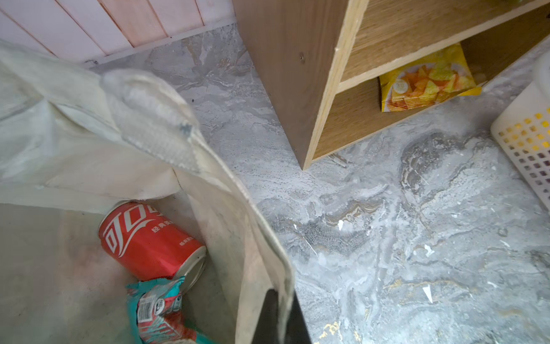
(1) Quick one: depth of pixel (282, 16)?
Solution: 17.0 cm
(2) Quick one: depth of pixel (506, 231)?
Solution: 27.9 cm
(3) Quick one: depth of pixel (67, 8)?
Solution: 33.3 cm
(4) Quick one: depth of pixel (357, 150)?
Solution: 32.0 cm
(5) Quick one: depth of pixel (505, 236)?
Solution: 27.8 cm
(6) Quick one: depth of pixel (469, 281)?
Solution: 26.5 cm
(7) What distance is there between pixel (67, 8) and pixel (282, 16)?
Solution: 37.5 cm
